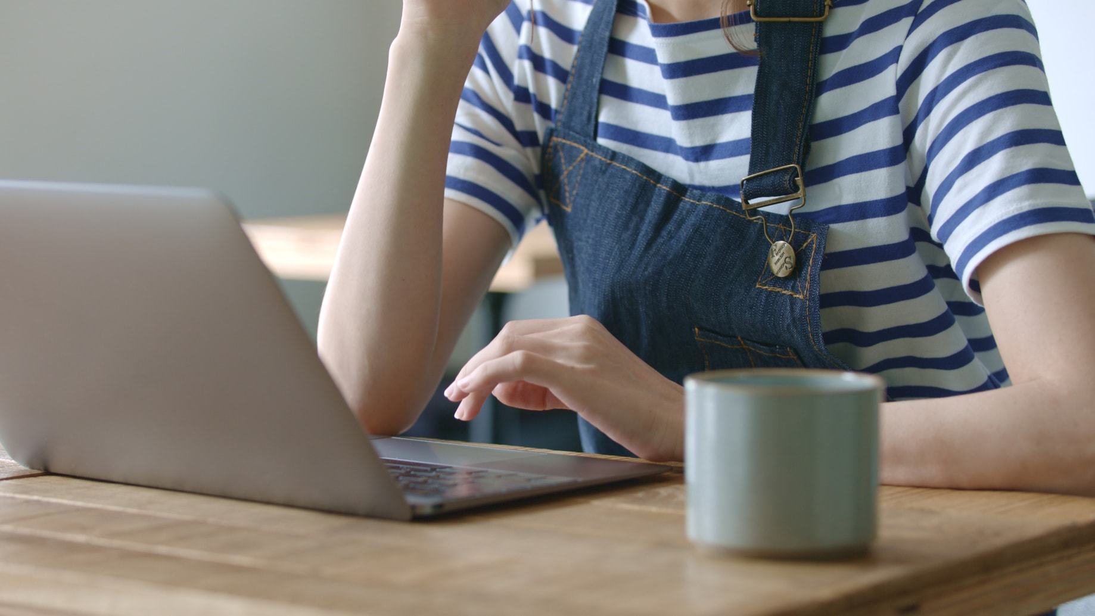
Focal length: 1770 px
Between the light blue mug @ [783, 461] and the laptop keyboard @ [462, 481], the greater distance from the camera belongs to the laptop keyboard.
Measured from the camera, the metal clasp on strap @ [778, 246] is 114 cm away.
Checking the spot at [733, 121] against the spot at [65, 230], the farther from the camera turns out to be the spot at [733, 121].
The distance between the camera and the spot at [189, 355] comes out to 88 cm.
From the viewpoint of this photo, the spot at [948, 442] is 95 cm away.
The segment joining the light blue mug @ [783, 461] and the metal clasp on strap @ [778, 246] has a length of 38 cm.
